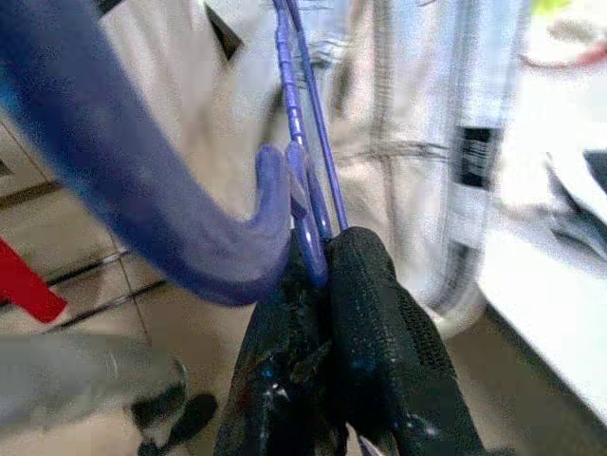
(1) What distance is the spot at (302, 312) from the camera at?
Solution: About 65 mm
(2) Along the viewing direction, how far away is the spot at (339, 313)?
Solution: About 65 mm
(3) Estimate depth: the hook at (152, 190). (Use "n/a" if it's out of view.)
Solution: About 49 mm
